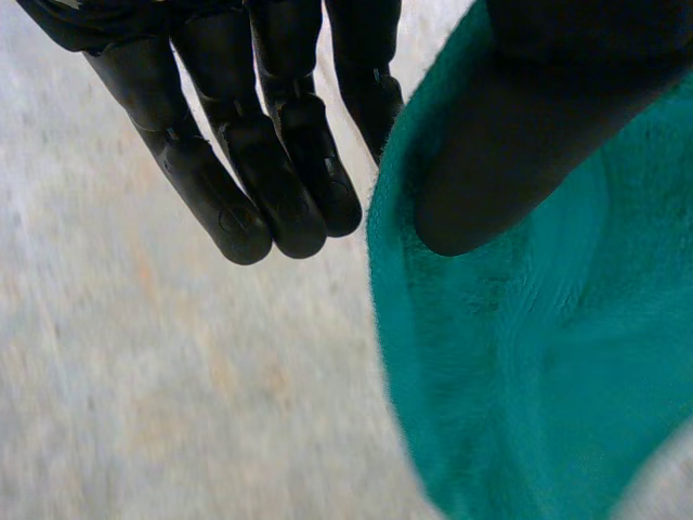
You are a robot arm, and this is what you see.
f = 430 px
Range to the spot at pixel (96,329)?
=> about 488 mm
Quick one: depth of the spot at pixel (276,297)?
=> about 513 mm
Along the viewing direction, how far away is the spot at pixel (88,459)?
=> about 462 mm
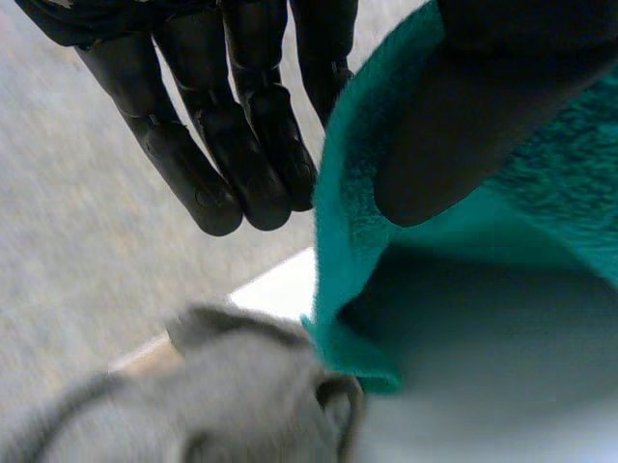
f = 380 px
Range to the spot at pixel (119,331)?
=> about 556 mm
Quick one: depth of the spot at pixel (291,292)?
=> about 504 mm
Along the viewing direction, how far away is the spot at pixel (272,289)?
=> about 542 mm
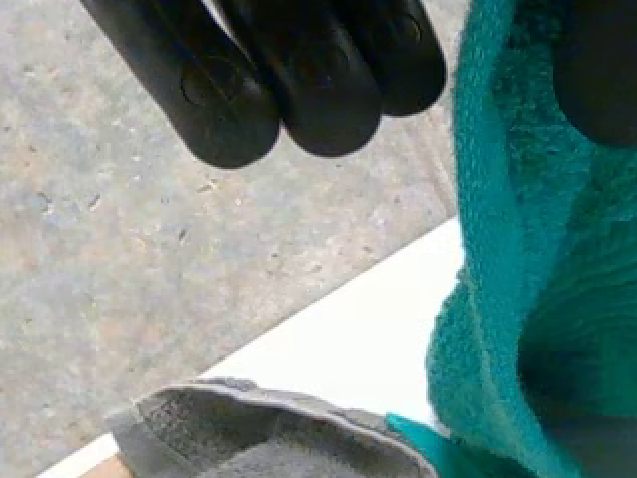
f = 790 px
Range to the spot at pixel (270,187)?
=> about 612 mm
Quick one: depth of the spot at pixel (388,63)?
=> about 130 mm
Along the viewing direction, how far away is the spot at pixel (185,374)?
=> about 628 mm
